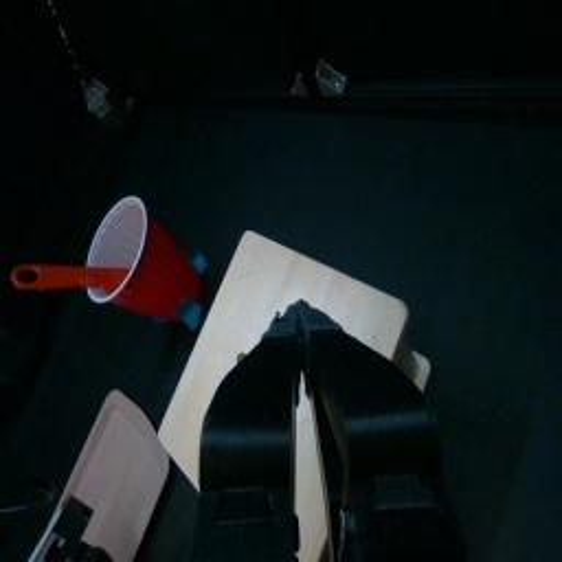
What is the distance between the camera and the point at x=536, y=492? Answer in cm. 22.0 centimetres.
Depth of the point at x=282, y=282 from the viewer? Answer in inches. 9.8 inches.
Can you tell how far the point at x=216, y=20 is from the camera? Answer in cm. 41.7 centimetres.
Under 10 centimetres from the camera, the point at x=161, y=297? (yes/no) No.
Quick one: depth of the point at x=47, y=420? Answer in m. 0.485 metres.
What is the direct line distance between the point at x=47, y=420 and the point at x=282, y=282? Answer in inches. 17.1 inches.
